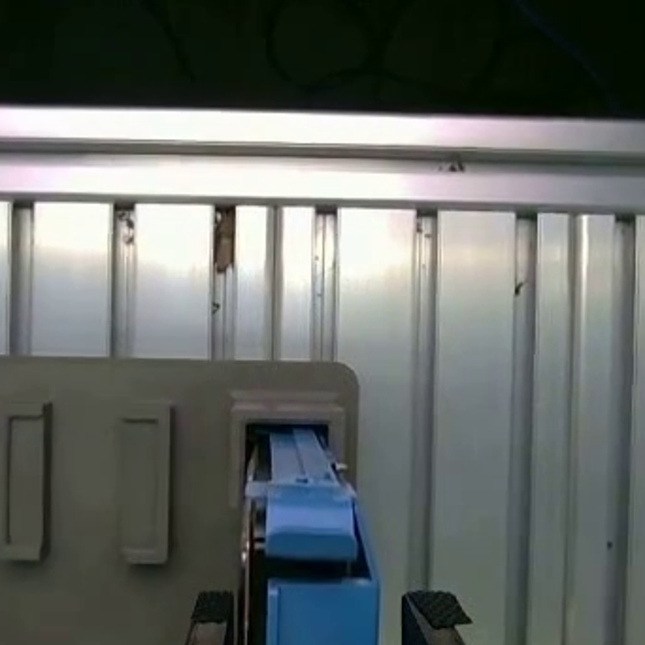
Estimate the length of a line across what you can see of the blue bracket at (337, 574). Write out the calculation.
Real size ≈ 2.0 cm
Edges: (268, 580), (375, 571)
Apparent size = √((375 - 268)² + (580 - 571)²) = 107 px
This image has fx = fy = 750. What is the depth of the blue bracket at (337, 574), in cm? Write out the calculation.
Depth = focal length × real size / apparent size = 750 × 2.0 / 107 = 14.0 cm
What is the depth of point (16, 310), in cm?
29.7
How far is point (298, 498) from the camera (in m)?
0.150
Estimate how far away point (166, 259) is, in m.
0.296
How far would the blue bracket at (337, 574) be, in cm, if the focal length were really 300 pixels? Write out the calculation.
Depth = focal length × real size / apparent size = 300 × 2.0 / 107 = 5.6 cm
